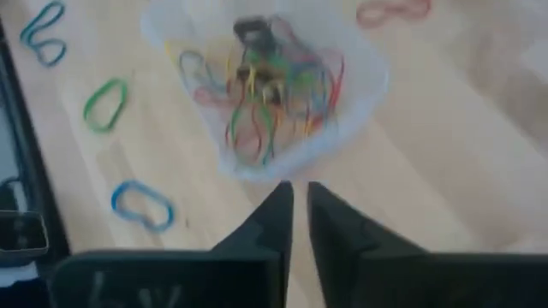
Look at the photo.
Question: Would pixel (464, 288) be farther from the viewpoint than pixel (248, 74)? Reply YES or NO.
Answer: NO

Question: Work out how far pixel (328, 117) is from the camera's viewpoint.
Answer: 27.3 cm

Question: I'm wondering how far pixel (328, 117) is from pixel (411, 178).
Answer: 9.3 cm

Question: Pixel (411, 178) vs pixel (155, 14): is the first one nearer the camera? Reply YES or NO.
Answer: YES

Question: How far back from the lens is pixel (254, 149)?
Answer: 27.8 cm

